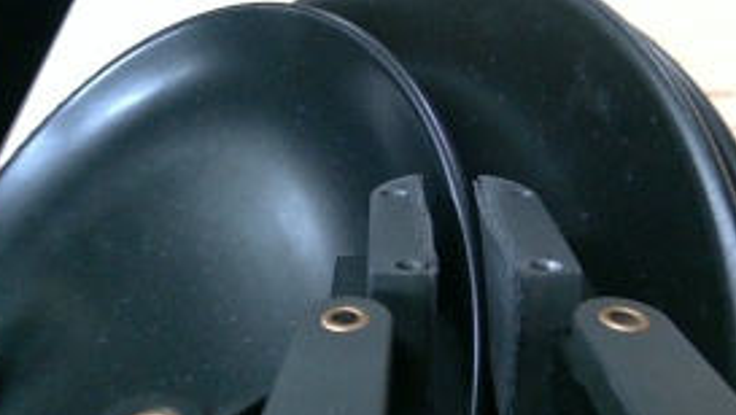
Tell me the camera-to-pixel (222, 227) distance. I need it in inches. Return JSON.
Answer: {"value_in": 6.9}
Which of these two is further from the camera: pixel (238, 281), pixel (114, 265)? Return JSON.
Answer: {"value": "pixel (114, 265)"}
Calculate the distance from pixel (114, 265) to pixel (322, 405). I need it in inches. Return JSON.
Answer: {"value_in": 6.2}
